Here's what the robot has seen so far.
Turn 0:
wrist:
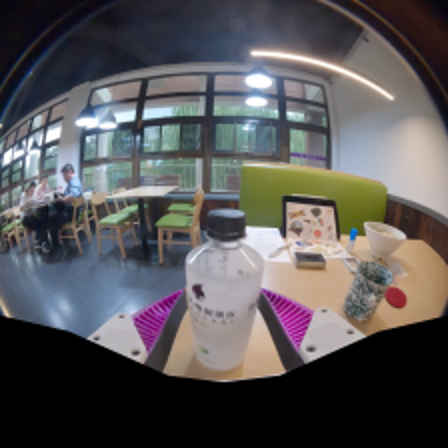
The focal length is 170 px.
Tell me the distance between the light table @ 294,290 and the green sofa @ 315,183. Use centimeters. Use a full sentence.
The actual distance between the light table @ 294,290 and the green sofa @ 315,183 is close to 103.0 cm.

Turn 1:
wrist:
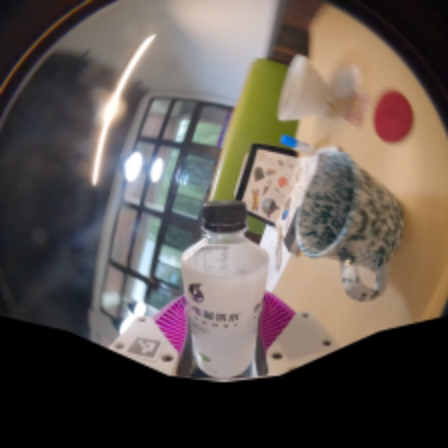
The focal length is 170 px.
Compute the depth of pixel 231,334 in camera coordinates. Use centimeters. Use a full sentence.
The camera is separated from pixel 231,334 by 9.3 cm.

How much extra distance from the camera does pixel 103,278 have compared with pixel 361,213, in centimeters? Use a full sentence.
Subtracting the depth of pixel 361,213 from that of pixel 103,278 gives 292.4 cm.

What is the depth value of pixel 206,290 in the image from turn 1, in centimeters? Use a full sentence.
The distance between the lens and pixel 206,290 in the image from turn 1 is 8.5 cm.

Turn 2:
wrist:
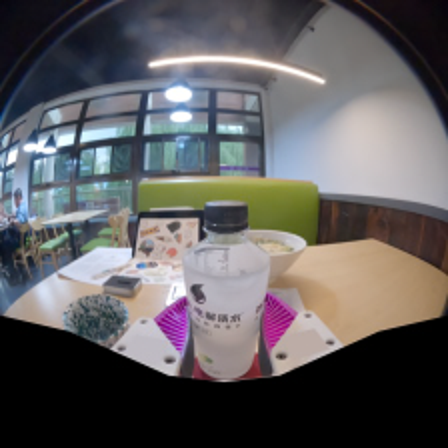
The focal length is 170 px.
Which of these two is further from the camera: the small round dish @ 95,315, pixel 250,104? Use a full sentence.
Of the small round dish @ 95,315 and pixel 250,104, the more distant from the viewpoint is pixel 250,104.

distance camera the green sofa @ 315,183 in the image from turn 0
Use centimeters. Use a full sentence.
Measured from the camera, the green sofa @ 315,183 in the image from turn 0 is 111.7 cm away.

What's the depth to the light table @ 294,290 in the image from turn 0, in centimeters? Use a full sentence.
Along the camera's viewing axis, the light table @ 294,290 in the image from turn 0 is 32.6 cm out.

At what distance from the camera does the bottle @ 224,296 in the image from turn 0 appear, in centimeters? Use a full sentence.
The range from the camera to the bottle @ 224,296 in the image from turn 0 is 10.8 cm.

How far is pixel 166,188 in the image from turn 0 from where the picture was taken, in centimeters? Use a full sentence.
The depth of pixel 166,188 in the image from turn 0 is 241.7 cm.

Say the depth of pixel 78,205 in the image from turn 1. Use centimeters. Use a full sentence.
As far as I can tell, pixel 78,205 in the image from turn 1 is 209.1 cm from the camera.

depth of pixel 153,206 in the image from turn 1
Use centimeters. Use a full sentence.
The z-distance from the camera to pixel 153,206 in the image from turn 1 is 310.8 cm.

